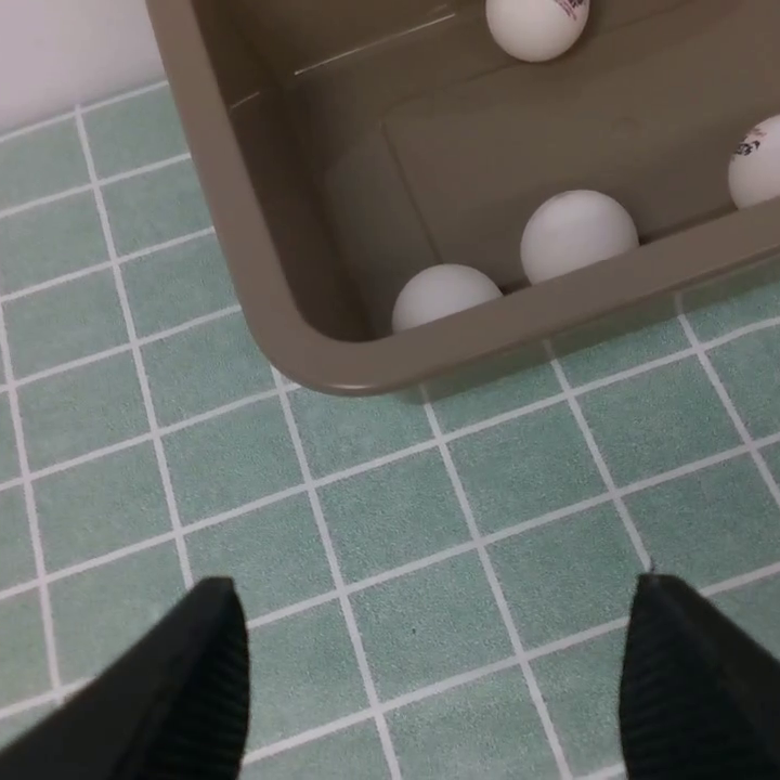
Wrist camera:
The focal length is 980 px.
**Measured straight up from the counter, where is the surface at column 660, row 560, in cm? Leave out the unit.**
0.0

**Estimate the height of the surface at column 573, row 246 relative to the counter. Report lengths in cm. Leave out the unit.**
3.8

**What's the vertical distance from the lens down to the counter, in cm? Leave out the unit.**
30.9

